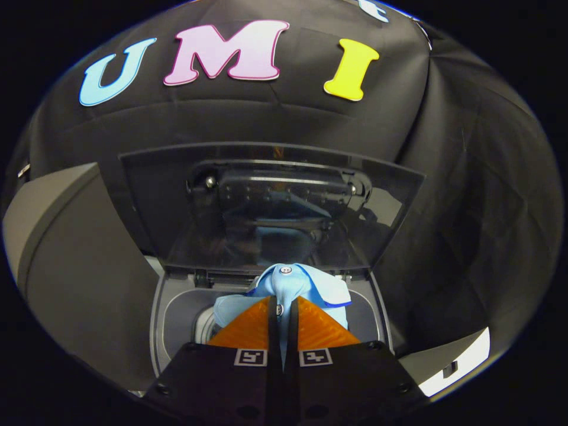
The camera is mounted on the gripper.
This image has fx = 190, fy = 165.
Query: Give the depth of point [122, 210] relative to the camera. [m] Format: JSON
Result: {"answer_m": 0.626}
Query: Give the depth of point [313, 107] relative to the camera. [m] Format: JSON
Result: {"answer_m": 0.544}
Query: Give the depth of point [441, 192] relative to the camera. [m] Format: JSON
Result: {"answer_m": 0.536}
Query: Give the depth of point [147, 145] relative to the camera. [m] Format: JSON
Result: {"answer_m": 0.503}
